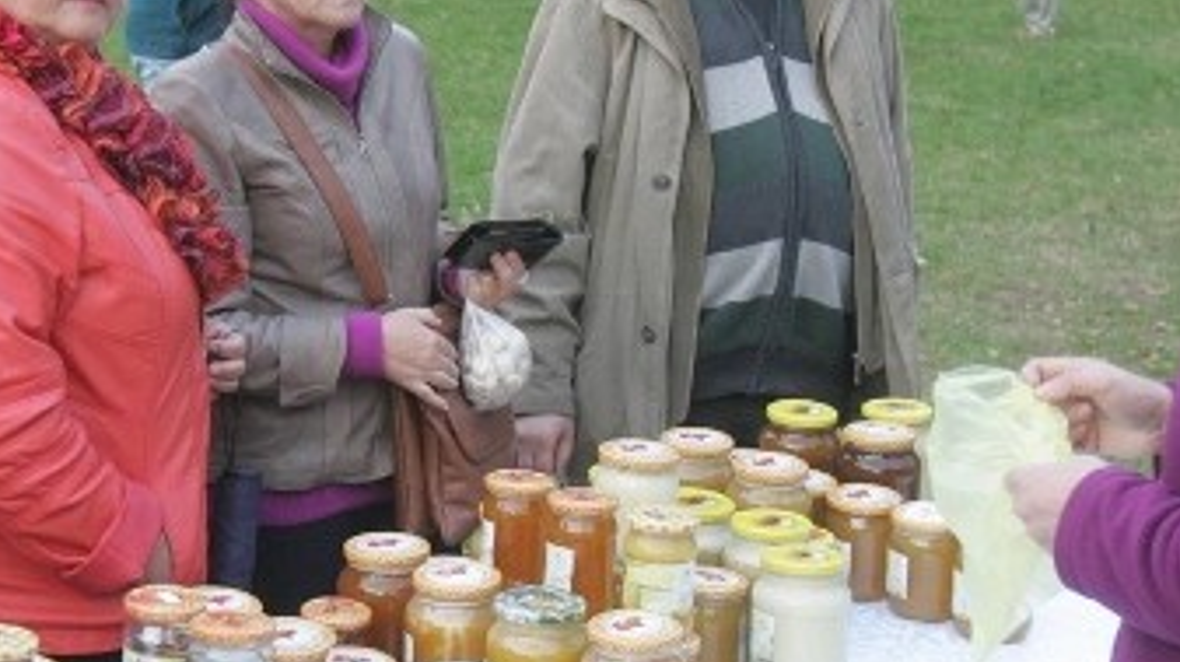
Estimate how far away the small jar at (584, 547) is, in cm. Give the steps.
Edges: (587, 487), (587, 613)
Actual size: about 15.1 cm
Apparent size = 613 - 487 = 126 px
Focal length: about 2160 px
Depth = focal length * actual size / apparent size = 2160 * 15.1 / 126 = 258.9 cm
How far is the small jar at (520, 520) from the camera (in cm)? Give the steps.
Edges: (521, 469), (504, 586)
Actual size: about 14.5 cm
Apparent size = sqrt((521 - 504)^2 + (586 - 469)^2) = 118 px
Depth = focal length * actual size / apparent size = 2160 * 14.5 / 118 = 265.4 cm
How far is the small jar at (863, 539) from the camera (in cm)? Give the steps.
Edges: (873, 484), (854, 601)
Actual size: about 16.1 cm
Apparent size = sqrt((873 - 854)^2 + (601 - 484)^2) = 119 px
Depth = focal length * actual size / apparent size = 2160 * 16.1 / 119 = 292.2 cm
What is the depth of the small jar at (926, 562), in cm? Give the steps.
Edges: (925, 501), (917, 622)
Actual size: about 16.0 cm
Apparent size = sqrt((925 - 917)^2 + (622 - 501)^2) = 121 px
Depth = focal length * actual size / apparent size = 2160 * 16.0 / 121 = 285.6 cm
